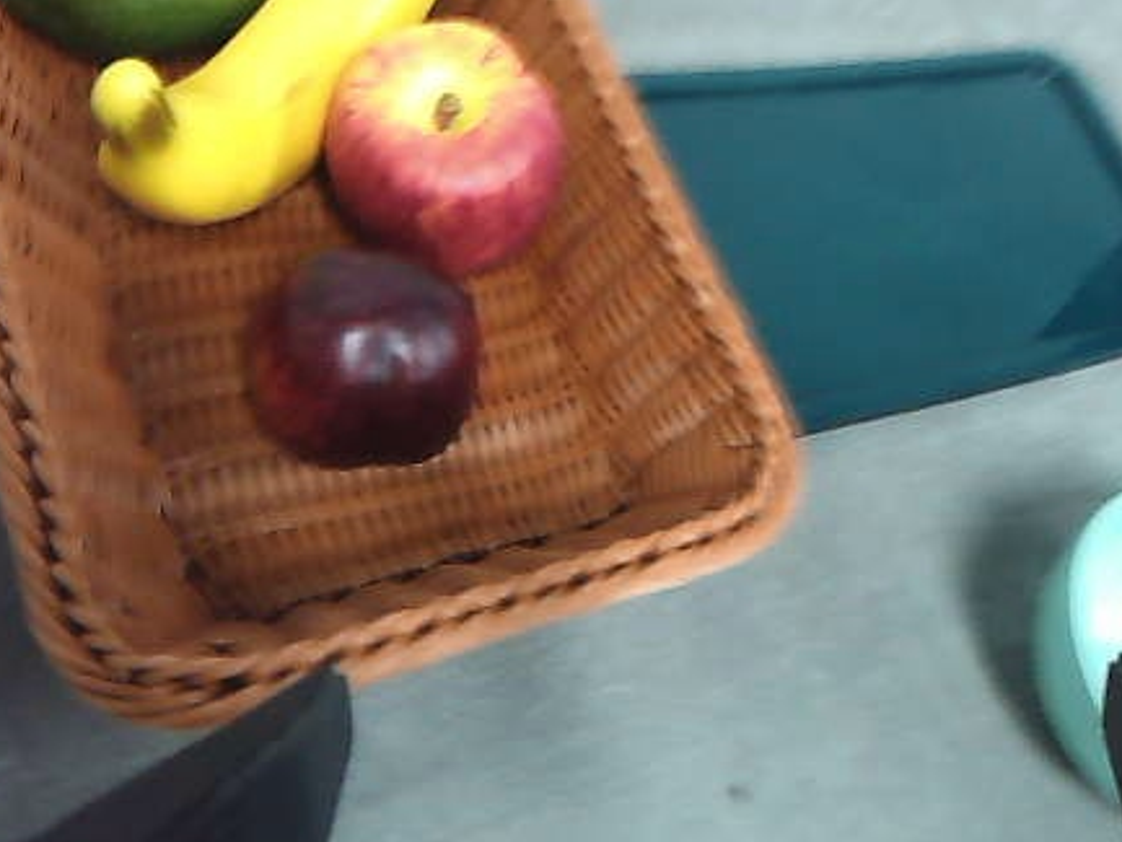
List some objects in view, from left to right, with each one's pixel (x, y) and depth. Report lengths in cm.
- red apple: [358, 358], 30.0 cm
- red apple: [441, 143], 33.5 cm

